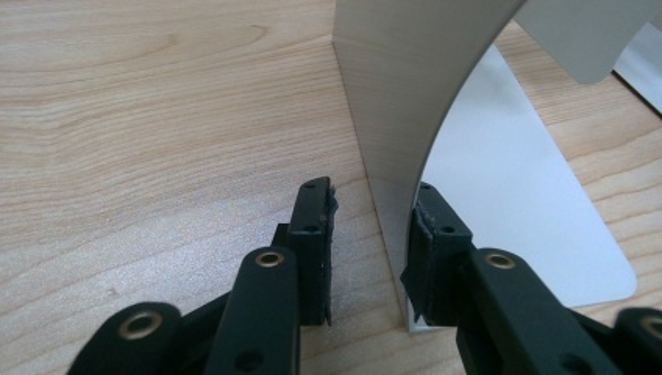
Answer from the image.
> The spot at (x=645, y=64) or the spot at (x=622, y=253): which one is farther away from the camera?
the spot at (x=645, y=64)
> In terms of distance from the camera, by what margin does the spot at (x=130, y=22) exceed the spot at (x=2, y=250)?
2.4 inches
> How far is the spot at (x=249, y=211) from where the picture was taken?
4.5 inches
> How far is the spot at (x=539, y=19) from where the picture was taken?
5.1 inches
